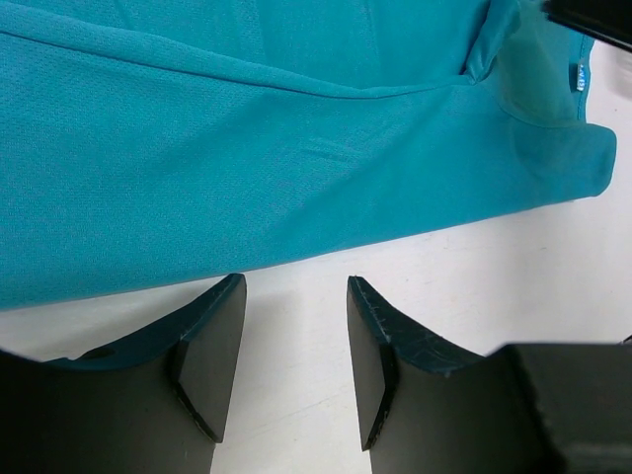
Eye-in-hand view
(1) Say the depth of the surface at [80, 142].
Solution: approx. 13.7 centimetres
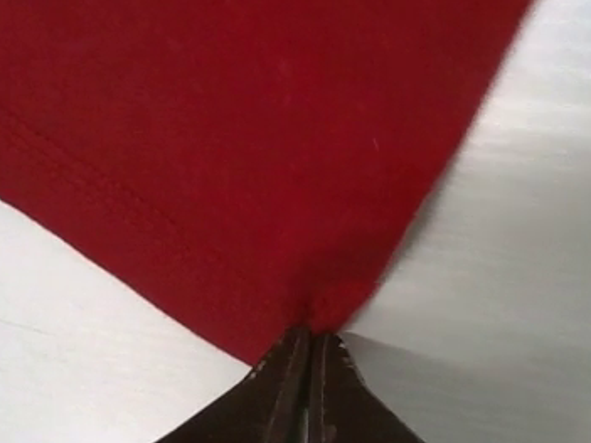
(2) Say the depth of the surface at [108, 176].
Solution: approx. 16.2 centimetres
